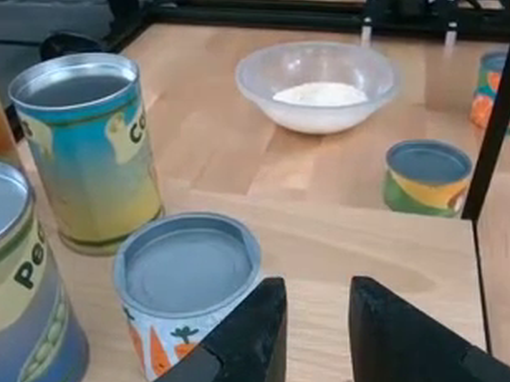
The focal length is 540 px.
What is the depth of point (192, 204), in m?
0.354
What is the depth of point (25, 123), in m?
0.270
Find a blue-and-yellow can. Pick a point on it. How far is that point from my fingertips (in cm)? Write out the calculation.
Where the fingertips would meet: at (314, 297), depth ≈ 11.0 cm
Blue-and-yellow can: at (78, 91), depth ≈ 28.6 cm
Ahead = object depth - fingertip depth = 28.6 - 11.0 = 17.6 cm
Right of the fingertips ≈ -11.0 cm
Down from the fingertips ≈ -7.9 cm
Total distance = √(ahead² + right² + down²) = √(17.6² + (-11.0)² + (-7.9)²) = 22.2 cm
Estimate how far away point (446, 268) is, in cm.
30.2
